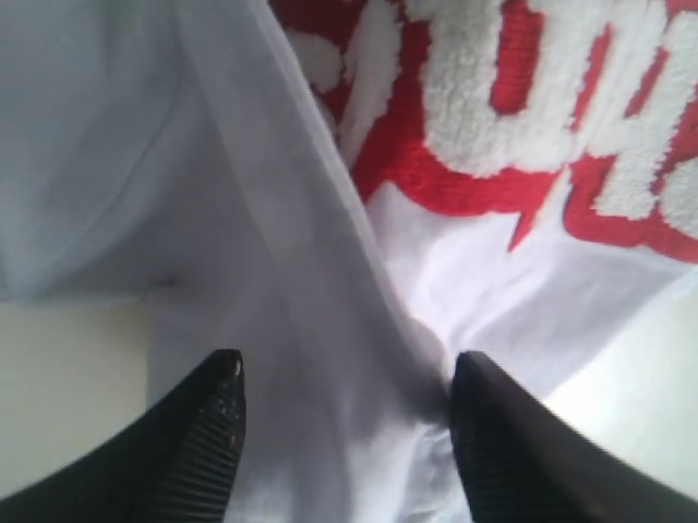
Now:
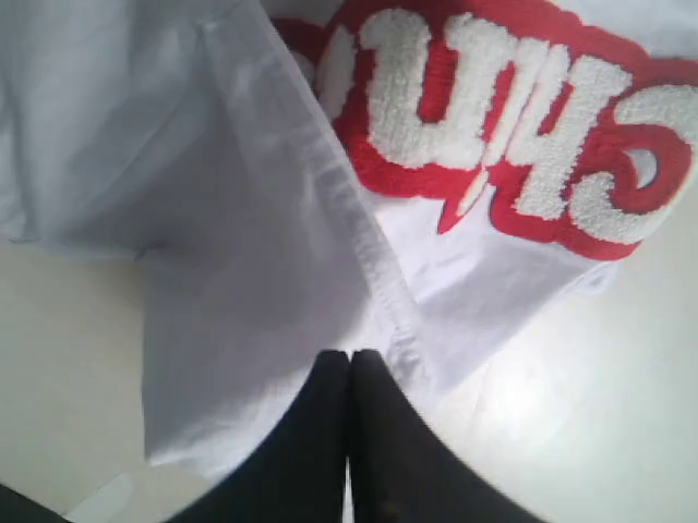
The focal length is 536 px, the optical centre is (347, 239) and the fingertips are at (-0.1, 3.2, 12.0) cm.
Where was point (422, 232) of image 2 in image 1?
[491, 253]
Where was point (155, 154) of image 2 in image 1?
[149, 180]
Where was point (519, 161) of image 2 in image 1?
[602, 151]
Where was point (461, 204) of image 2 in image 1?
[539, 213]
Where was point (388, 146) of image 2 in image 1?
[452, 150]
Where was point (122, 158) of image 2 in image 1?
[107, 186]
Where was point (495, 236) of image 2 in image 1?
[571, 244]
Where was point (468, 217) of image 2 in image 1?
[539, 225]
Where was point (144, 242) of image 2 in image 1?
[149, 282]
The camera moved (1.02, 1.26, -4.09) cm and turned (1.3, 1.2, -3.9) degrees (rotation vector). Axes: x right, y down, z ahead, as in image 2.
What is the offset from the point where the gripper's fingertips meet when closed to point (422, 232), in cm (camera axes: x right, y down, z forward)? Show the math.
In image 1: (491, 253)
Lens distortion: small
Without the rotation = (491, 253) rotated by (-1.3, -1.2, 3.9) degrees = (477, 274)
Parallax in x = 477 - 422 = 55 px
Pixels from centre = 477 - 347 = 130 px
Depth = (focal length * move right - pixels from centre * move ahead) / parallax = (536 * 1.02 - 130 * (-4.09)) / 55 = (546.72 - (-531.7)) / 55 = 1078.42 / 55 = 19.6 cm
Right of the camera = (x - centre x) * depth / focal length = (422 - 347) * 19.6 / 536 = 2.7 cm
Down from the camera = (y - centre y) * depth / focal length = (232 - 239) * 19.6 / 536 = -0.3 cm
Offset = (right, down, depth) - fingertips = (2.7, -0.3, 19.6) - (-0.1, 3.2, 12.0) = (2.8, -3.5, 7.6) cm
Between the fingers? no
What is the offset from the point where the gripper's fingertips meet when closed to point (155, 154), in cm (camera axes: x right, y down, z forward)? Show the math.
In image 1: (149, 180)
Lens distortion: small
Without the rotation = (149, 180) rotated by (-1.3, -1.2, 3.9) degrees = (141, 178)
Parallax in y = 178 - 154 = 24 px
Pixels from centre = 178 - 239 = -61 px
Depth = (focal length * move down - pixels from centre * move ahead) / parallax = (536 * 1.26 - (-61) * (-4.09)) / 24 = (675.36 - 249.49) / 24 = 425.87 / 24 = 17.7 cm
Right of the camera = (x - centre x) * depth / focal length = (155 - 347) * 17.7 / 536 = -6.3 cm
Down from the camera = (y - centre y) * depth / focal length = (154 - 239) * 17.7 / 536 = -2.8 cm
Offset = (right, down, depth) - fingertips = (-6.3, -2.8, 17.7) - (-0.1, 3.2, 12.0) = (-6.2, -6.0, 5.7) cm
Between the fingers? no
